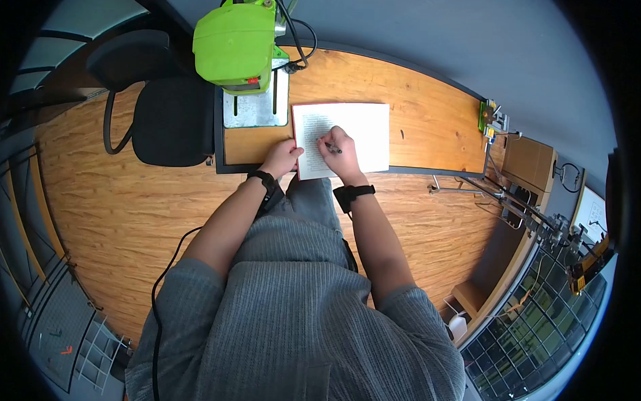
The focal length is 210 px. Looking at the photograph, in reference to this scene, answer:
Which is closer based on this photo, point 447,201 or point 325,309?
point 325,309

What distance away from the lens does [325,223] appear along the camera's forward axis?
553mm

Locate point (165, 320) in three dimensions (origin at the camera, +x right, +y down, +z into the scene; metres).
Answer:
(-0.178, 0.142, 0.161)

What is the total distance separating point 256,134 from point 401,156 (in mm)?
478

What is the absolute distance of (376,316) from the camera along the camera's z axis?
0.834ft

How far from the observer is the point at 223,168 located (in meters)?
0.554

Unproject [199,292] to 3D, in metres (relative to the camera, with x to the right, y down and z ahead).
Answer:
(-0.156, 0.120, 0.218)

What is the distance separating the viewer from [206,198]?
1391 millimetres

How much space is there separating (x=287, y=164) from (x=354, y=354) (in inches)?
16.91

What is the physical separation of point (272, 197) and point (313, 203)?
0.492 feet

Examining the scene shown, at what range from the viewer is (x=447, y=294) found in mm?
3292

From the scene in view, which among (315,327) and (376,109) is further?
(376,109)

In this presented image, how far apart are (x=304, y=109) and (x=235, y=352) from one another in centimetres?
54.6

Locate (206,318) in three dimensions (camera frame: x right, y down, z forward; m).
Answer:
(-0.138, 0.147, 0.197)

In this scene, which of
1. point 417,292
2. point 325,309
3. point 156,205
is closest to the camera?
point 325,309

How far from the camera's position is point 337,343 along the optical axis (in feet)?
0.697

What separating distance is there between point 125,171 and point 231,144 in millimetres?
1428

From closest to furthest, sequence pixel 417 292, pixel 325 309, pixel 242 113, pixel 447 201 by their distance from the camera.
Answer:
pixel 325 309
pixel 417 292
pixel 242 113
pixel 447 201

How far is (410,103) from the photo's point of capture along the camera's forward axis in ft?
1.998

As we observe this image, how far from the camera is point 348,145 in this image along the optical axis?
1.538ft

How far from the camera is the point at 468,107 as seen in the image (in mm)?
681

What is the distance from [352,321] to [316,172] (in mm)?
436

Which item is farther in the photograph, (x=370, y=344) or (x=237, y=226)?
(x=237, y=226)
